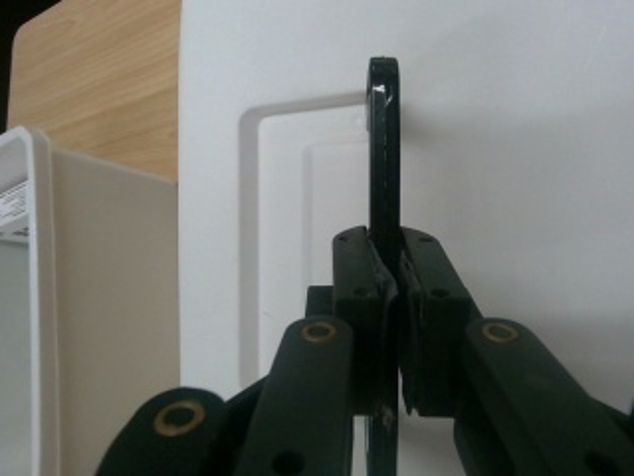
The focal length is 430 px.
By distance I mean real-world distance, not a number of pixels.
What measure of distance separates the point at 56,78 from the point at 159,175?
240 millimetres

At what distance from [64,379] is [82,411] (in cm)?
2.3

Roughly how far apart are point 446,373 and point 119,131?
455mm

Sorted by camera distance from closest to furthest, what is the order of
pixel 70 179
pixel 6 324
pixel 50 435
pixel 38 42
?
pixel 50 435 < pixel 70 179 < pixel 6 324 < pixel 38 42

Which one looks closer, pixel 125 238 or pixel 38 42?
pixel 125 238

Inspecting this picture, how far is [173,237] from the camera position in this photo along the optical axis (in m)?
0.37

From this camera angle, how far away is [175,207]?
0.38 metres

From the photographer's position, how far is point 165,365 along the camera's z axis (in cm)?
33.5

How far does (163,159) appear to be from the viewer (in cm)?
40.9

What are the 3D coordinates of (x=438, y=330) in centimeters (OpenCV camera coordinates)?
(2.2, 1.6, 7.5)

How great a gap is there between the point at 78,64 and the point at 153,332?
35.0cm

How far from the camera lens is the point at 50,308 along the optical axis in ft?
0.86

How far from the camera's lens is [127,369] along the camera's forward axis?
1.004 ft

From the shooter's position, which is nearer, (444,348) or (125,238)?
(444,348)

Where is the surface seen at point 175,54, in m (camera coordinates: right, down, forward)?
(-0.132, -0.172, 0.412)

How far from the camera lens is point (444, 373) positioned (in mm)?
76

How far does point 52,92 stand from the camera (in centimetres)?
52.9
